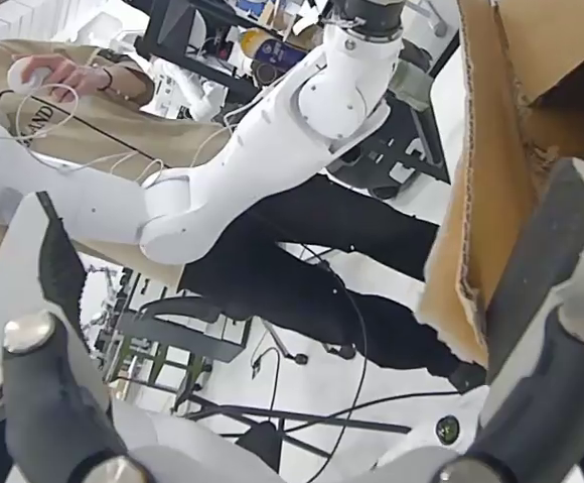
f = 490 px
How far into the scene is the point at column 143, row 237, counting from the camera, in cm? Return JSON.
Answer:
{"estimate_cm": 64.2}
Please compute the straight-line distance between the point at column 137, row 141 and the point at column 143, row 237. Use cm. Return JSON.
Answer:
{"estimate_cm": 33.7}
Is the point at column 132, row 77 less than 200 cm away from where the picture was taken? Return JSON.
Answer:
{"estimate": true}
